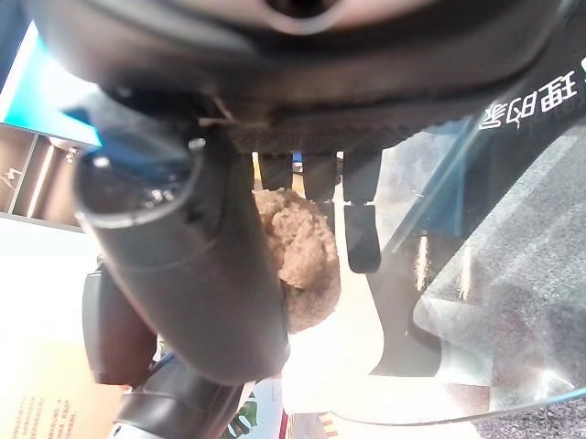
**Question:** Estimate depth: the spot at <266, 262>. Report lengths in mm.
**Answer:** around 78 millimeters

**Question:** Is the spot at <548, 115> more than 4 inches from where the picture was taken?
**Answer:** yes

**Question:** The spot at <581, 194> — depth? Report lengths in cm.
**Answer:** around 19.6 centimeters

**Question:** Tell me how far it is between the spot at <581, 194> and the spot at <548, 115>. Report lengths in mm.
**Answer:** around 78 millimeters

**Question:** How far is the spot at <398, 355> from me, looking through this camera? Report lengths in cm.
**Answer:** around 35.2 centimeters

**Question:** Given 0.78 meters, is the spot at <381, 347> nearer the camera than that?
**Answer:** yes

